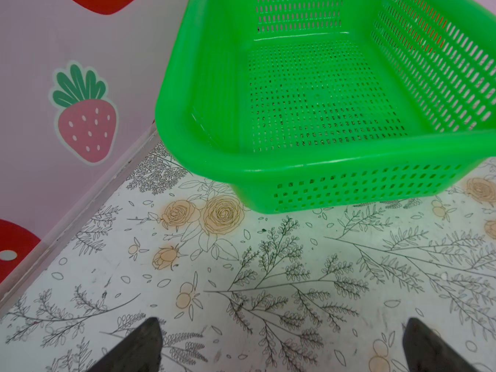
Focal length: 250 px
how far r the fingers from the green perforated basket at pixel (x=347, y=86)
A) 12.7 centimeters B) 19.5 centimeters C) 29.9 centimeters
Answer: C
